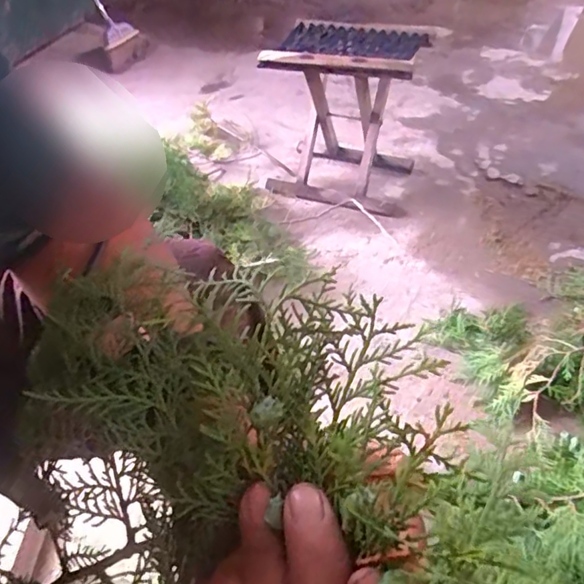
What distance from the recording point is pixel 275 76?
1.760m

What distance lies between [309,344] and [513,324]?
779 millimetres

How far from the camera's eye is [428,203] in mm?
1251

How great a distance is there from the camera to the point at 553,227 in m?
1.146

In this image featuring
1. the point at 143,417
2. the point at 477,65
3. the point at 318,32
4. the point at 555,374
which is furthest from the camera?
the point at 477,65

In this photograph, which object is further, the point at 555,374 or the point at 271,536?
the point at 555,374

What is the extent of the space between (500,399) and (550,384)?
73mm

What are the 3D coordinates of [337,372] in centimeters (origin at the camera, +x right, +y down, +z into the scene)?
(1.7, 3.0, 19.3)

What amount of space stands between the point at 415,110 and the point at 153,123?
0.827m

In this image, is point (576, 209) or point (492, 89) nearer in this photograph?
point (576, 209)

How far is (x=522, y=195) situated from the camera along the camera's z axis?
4.097 feet

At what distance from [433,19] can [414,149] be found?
1.428 m

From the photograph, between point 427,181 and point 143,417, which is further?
point 427,181

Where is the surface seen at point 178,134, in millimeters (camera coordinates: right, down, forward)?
(-318, -441, 1429)

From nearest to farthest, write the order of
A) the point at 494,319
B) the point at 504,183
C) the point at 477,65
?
the point at 494,319 → the point at 504,183 → the point at 477,65

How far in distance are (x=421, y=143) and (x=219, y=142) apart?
0.570m

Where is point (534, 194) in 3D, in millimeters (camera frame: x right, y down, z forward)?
(597, -240, 1251)

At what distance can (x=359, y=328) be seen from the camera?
19.1 cm

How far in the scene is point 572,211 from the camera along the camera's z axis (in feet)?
3.900

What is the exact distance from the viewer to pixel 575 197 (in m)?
1.216

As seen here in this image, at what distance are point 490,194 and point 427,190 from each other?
153 mm

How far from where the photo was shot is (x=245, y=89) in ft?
5.830

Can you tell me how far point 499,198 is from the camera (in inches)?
49.08
